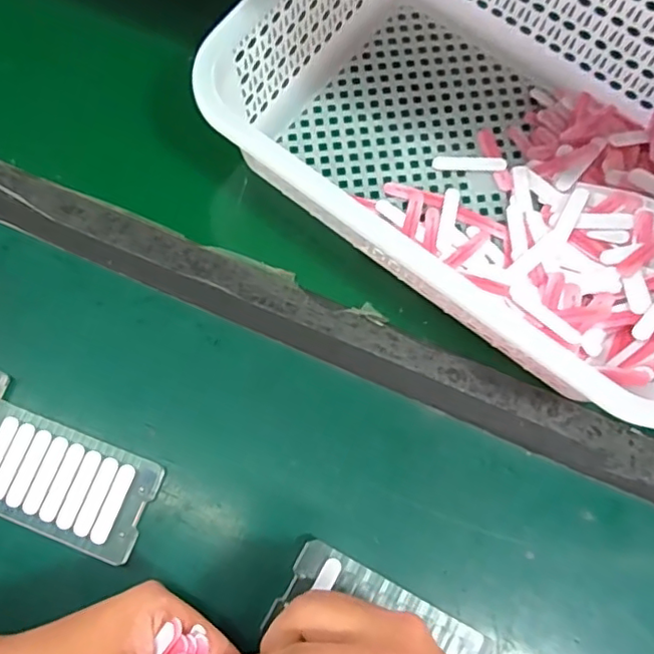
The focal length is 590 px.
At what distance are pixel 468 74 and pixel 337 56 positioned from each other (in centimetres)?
10.1

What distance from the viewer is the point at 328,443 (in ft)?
1.258

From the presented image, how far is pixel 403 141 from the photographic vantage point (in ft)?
1.556

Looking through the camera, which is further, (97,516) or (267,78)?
(267,78)

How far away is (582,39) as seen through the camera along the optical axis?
1.592ft

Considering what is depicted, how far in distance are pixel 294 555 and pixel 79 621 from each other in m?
0.134

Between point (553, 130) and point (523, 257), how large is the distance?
0.104m

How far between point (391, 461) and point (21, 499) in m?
0.238

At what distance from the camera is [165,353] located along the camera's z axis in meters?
0.390

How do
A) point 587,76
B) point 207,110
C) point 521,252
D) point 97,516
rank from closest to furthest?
point 97,516 < point 207,110 < point 521,252 < point 587,76

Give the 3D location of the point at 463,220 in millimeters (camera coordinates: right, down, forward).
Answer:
(93, -71, 454)

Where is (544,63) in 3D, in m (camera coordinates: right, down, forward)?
(0.156, -0.190, 0.501)

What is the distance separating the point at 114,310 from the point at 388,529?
235mm

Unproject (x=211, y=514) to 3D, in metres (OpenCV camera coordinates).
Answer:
(-0.074, 0.120, 0.356)

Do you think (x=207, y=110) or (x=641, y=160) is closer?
(x=207, y=110)

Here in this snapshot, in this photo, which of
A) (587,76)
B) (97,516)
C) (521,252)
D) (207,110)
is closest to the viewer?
(97,516)

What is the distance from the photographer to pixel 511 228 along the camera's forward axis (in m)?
0.450

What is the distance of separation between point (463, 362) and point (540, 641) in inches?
7.06

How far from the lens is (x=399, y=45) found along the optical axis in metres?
0.506

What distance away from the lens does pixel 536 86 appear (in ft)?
1.637

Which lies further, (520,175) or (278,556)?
(520,175)

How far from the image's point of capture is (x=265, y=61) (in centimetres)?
43.0

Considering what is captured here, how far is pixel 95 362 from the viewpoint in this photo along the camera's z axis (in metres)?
0.384
